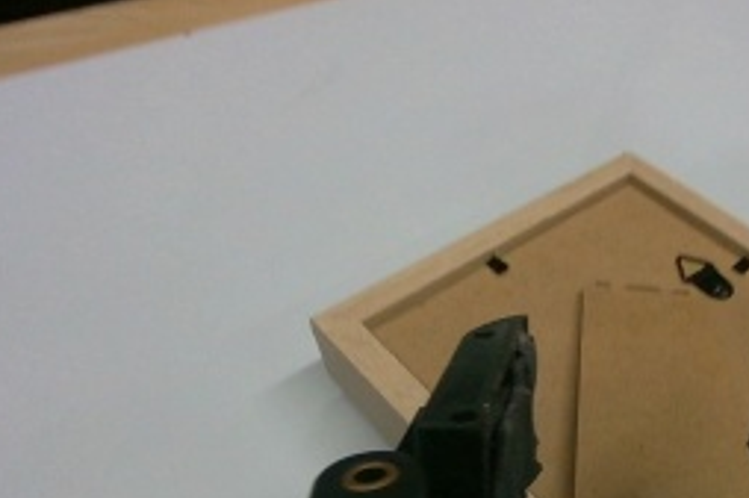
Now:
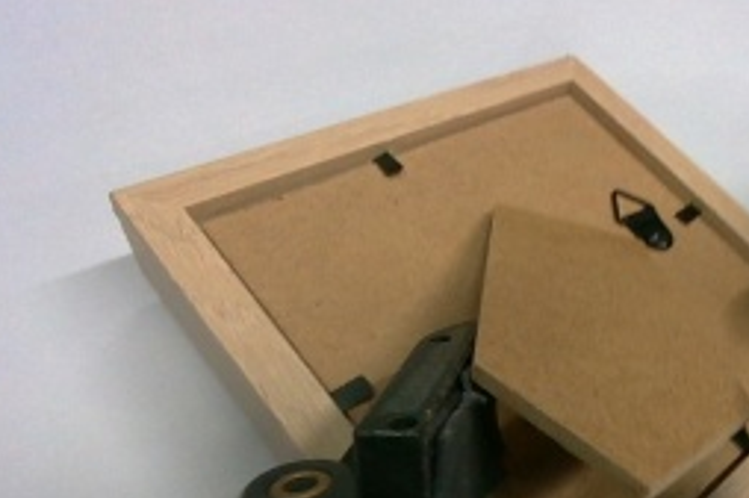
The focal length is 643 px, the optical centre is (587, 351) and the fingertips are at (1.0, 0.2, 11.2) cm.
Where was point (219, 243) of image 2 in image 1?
[387, 344]
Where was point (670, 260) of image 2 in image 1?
[732, 306]
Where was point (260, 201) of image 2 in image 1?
[411, 309]
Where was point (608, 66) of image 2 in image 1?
[668, 154]
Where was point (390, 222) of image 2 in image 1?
[506, 309]
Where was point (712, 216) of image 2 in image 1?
out of view
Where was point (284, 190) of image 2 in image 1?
[426, 297]
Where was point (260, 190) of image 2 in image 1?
[410, 300]
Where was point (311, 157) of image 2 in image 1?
[441, 269]
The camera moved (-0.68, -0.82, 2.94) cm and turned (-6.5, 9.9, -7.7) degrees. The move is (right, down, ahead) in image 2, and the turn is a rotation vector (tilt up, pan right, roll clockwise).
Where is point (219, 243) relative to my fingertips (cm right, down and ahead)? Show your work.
In image 1: (387, 344)
Lens distortion: small
With the camera's turn undone = (387, 344) rotated by (6.5, -9.9, 7.7) degrees = (262, 230)
Shift in x = 262 - 219 = 43 px
Pixels from centre = 262 - 587 = -325 px
Depth = (focal length * move right - pixels from centre * move ahead) / shift = (643 * (-0.68) - (-325) * 2.94) / 43 = (-437.24 - (-955.5)) / 43 = 518.26 / 43 = 12.1 cm
Right of the camera = (x - centre x) * depth / focal length = (219 - 587) * 12.1 / 643 = -6.9 cm
Down from the camera = (y - centre y) * depth / focal length = (243 - 351) * 12.1 / 643 = -2.0 cm
Offset = (right, down, depth) - fingertips = (-6.9, -2.0, 12.1) - (1.0, 0.2, 11.2) = (-7.9, -2.2, 0.9) cm
Between the fingers? no
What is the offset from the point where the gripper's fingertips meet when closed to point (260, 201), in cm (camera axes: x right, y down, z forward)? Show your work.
In image 1: (411, 309)
Lens distortion: small, but the parallax is too slight for a reliable depth
Depth by eye ~ 12.9 cm
Right of the camera = (x - centre x) * depth / focal length = (260 - 587) * 12.9 / 643 = -6.6 cm
Down from the camera = (y - centre y) * depth / focal length = (201 - 351) * 12.9 / 643 = -3.0 cm
Offset = (right, down, depth) - fingertips = (-6.6, -3.0, 12.9) - (1.0, 0.2, 11.2) = (-7.6, -3.2, 1.7) cm
Between the fingers? no
